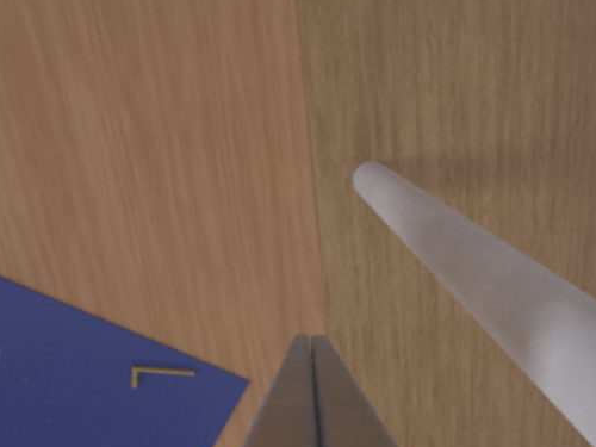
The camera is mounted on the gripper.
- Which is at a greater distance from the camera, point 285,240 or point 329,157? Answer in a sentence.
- Point 329,157 is more distant.
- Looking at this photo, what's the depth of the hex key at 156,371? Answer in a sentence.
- I'd say 28.5 centimetres.
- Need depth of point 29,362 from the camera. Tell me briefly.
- About 28.1 centimetres.
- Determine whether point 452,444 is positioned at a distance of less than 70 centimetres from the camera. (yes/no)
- No
